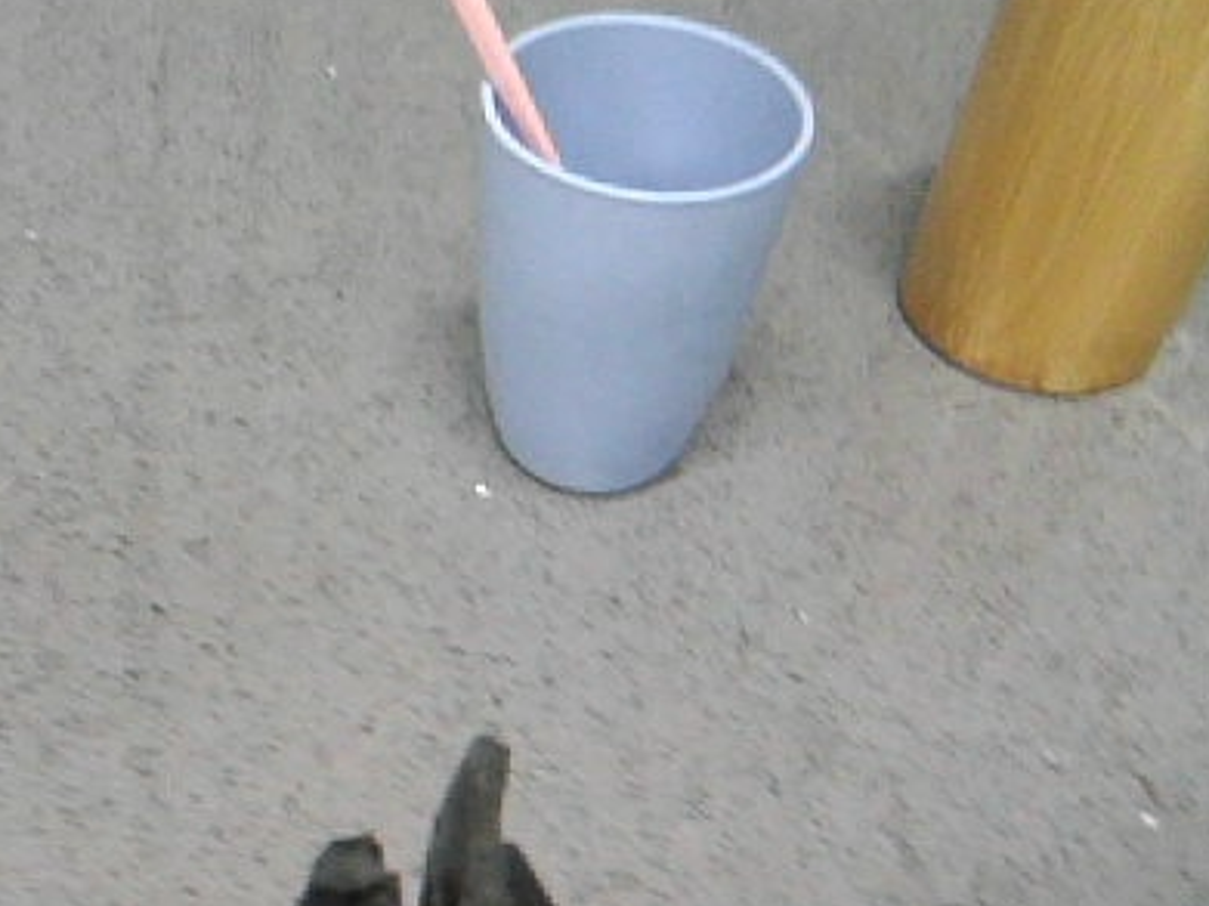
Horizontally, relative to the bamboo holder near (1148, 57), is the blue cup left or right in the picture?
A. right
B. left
B
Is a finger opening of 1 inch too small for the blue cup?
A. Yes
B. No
A
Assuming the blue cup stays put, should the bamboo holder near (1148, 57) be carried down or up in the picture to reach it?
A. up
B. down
B
